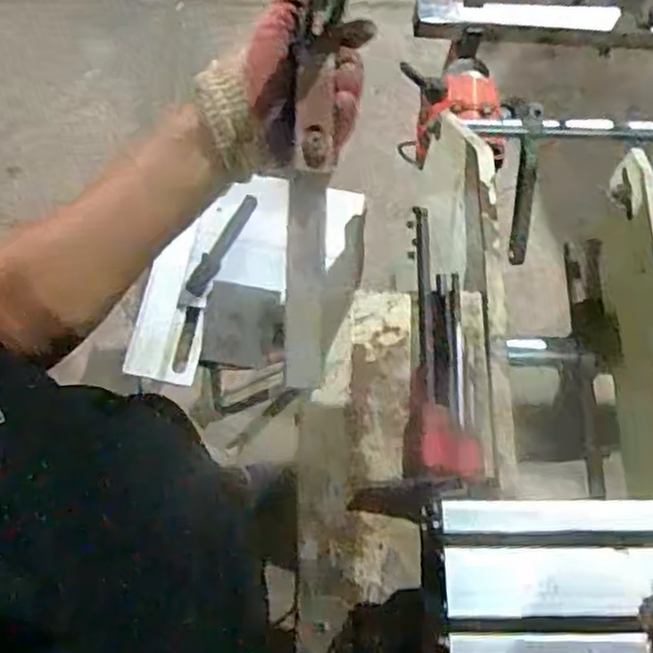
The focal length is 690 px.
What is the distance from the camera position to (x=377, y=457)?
48.8 centimetres

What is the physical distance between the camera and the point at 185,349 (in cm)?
100.8

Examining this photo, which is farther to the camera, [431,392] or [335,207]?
[335,207]

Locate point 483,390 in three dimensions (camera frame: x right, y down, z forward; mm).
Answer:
(116, 47, 510)

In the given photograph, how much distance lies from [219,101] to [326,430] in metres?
0.243

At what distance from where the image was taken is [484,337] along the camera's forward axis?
53.3 centimetres

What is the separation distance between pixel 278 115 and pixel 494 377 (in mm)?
244

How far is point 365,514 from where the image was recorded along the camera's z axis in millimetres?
476

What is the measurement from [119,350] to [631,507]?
0.811m

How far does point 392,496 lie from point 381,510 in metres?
0.013

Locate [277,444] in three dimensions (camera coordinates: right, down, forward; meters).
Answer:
(-0.105, 0.256, 1.502)

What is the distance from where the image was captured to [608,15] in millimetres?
807

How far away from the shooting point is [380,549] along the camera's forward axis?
467 millimetres

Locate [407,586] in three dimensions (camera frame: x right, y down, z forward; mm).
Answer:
(53, 170, 454)

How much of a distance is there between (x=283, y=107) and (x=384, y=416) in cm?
22.5

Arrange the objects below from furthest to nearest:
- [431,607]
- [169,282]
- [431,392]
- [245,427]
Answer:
[245,427], [169,282], [431,392], [431,607]

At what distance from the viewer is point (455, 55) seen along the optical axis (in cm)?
83.7

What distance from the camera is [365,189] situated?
3.682 ft

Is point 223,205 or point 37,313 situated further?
point 223,205

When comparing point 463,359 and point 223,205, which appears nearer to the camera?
point 463,359

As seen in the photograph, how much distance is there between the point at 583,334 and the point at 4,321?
0.592 m

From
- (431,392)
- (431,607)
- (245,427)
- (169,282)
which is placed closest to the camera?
(431,607)

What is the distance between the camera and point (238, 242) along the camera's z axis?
1056 mm
